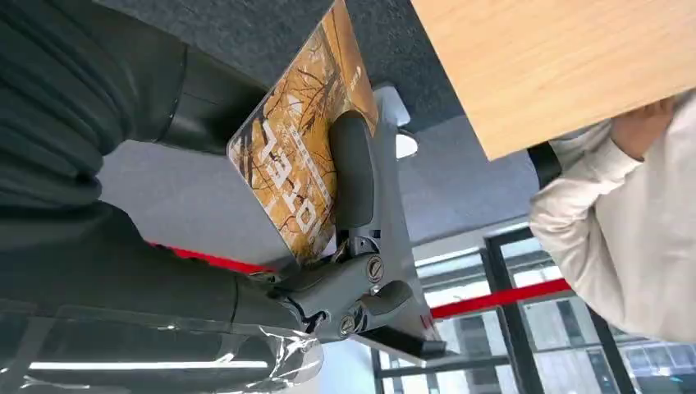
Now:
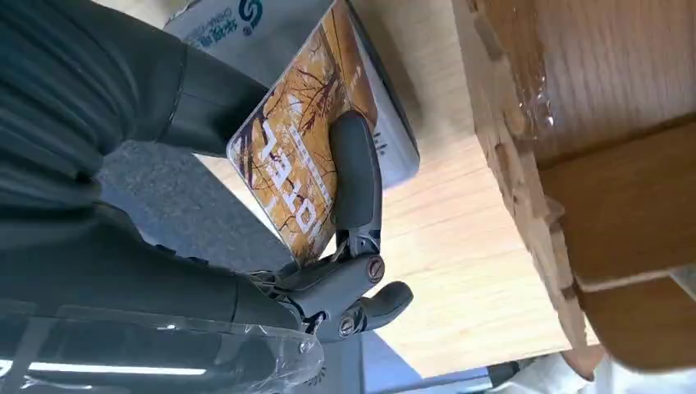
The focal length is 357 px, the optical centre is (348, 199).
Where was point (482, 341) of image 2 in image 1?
[556, 104]
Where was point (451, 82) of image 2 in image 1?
out of view
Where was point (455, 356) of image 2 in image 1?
[524, 128]
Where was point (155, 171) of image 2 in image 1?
[171, 31]
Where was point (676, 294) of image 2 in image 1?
out of view
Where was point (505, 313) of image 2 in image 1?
[590, 55]
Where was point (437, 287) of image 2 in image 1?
[530, 16]
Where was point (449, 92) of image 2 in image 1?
out of view
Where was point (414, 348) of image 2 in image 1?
[488, 118]
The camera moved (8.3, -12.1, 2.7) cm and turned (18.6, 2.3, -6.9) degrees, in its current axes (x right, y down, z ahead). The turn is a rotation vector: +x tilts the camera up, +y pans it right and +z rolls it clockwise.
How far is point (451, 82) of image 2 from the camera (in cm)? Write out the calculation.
Match in image 1: out of view, so can't triangulate
Depth by eye: about 18.8 cm
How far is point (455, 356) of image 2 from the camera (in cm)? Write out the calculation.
Match in image 1: (524, 128)
Lens distortion: small
Without the rotation = (524, 128) rotated by (-18.6, -2.3, 6.9) degrees = (506, 265)
Disparity in y = 265 - 356 = -91 px
Pixels from centre = 265 - 199 = 66 px
Depth = (focal length * move down - pixels from centre * move ahead) / disparity = (357 * (-12.1) - 66 * 2.7) / (-91) = (-4319.7 - 178.2) / (-91) = -4497.9 / (-91) = 49.4 cm
